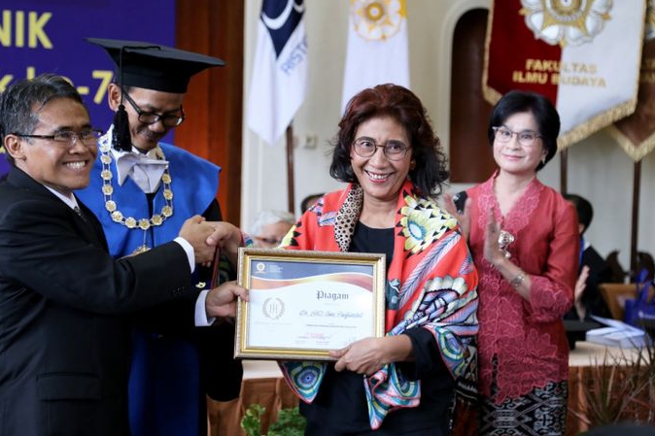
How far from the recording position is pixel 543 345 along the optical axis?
9.47 feet

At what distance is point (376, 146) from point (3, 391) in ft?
3.64

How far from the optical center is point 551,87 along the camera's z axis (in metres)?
6.91

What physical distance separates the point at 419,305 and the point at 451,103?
560cm

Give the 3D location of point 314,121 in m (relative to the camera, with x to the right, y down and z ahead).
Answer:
(-0.10, -0.72, 7.07)

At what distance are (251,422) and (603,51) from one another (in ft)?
15.0

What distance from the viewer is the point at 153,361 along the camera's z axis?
2630 millimetres

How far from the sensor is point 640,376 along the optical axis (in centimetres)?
357

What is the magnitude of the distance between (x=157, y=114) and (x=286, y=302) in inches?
25.9

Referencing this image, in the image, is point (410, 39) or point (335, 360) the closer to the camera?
point (335, 360)

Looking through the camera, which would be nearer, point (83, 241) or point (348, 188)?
point (83, 241)

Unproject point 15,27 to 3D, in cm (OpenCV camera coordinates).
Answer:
(-194, -118, 582)

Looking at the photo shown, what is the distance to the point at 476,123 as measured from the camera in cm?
787

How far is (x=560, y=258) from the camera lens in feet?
9.51

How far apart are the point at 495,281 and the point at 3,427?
4.93 feet

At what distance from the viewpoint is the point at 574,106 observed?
6.91 meters

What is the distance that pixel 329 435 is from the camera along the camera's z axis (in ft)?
7.98

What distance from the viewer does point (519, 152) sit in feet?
9.70

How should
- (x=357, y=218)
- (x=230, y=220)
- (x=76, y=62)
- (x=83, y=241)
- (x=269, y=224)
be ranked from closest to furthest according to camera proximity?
1. (x=83, y=241)
2. (x=357, y=218)
3. (x=269, y=224)
4. (x=76, y=62)
5. (x=230, y=220)

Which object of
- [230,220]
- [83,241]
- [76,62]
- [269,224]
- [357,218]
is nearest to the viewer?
[83,241]

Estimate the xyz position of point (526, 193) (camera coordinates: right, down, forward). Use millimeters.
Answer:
(630, -77, 2973)

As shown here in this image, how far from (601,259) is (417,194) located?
339 centimetres

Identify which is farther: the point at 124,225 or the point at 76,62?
the point at 76,62
